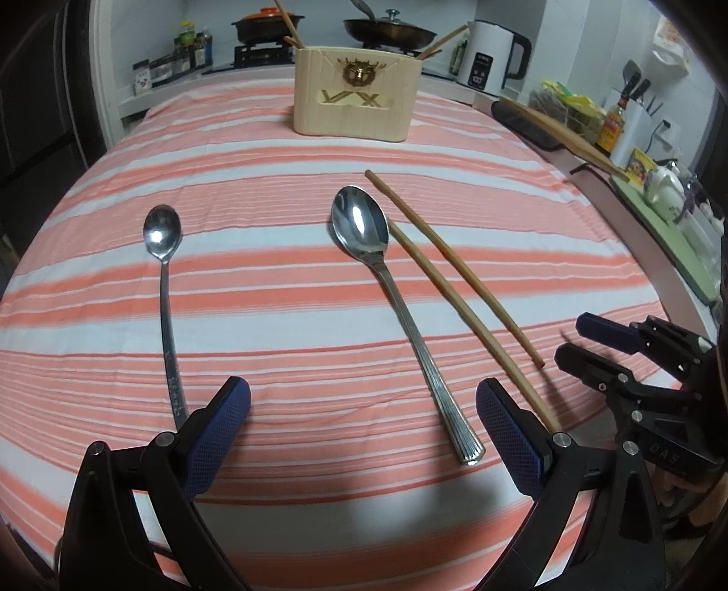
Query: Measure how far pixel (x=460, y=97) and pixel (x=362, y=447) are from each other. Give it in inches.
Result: Best guess: 33 inches.
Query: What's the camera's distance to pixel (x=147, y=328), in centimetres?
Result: Maybe 14 centimetres.
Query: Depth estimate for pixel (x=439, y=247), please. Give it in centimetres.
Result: I'd say 21 centimetres.
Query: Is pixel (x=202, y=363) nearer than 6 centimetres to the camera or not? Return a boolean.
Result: False
